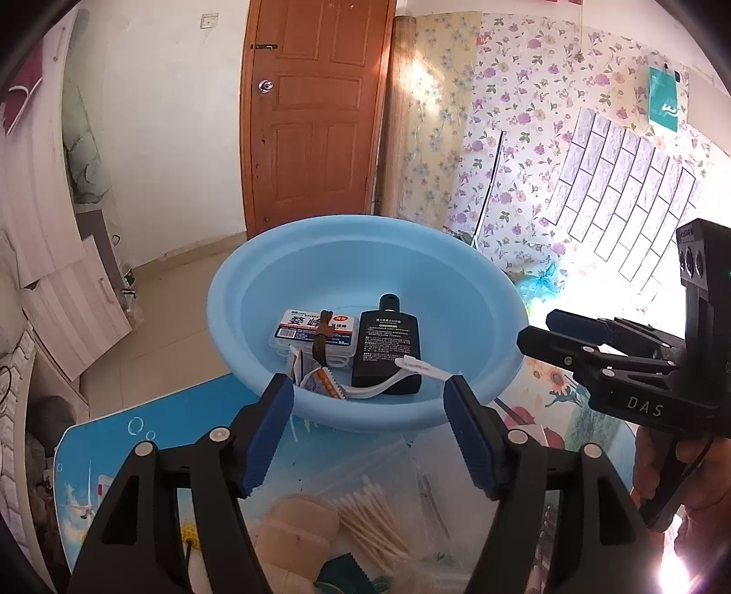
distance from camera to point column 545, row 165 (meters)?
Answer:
Roughly 0.960 meters
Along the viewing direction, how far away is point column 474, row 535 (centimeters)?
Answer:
Roughly 14.2 centimeters
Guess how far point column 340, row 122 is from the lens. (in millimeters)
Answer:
Roughly 1384 millimeters
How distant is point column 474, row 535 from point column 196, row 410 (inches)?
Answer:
Roughly 9.8 inches
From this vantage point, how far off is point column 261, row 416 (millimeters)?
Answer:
Roughly 82 millimeters
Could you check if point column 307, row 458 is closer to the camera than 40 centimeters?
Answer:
Yes
